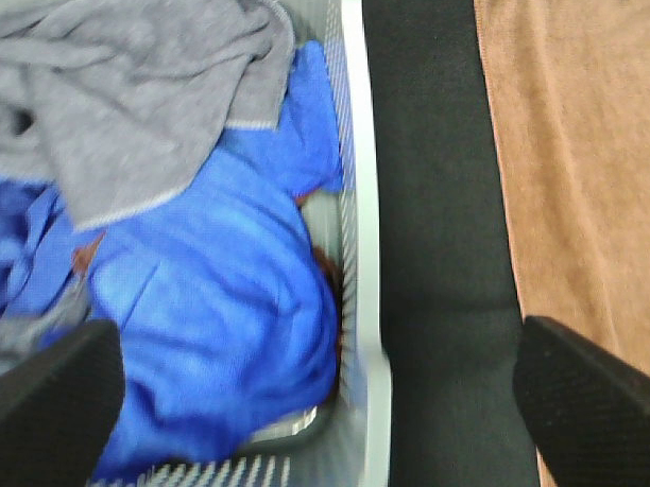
[request] Depth of point (202, 35) from the viewer? No need to be exact.
[reply] 367 millimeters
[request] What's the range from the camera to point (283, 418)? No need to be exact.
[reply] 351 millimeters
[request] Point (101, 199) is it farther from camera than point (611, 142)?
[reply] no
[request] Point (204, 155) is how far from the camera? No need to be exact.
[reply] 361 millimeters
[request] Which has the larger distance to the camera, point (81, 403) or point (161, 198)?
[reply] point (161, 198)
[request] Between point (81, 403) and point (283, 418), what's the distance? No need to be exact.
[reply] 264 millimeters
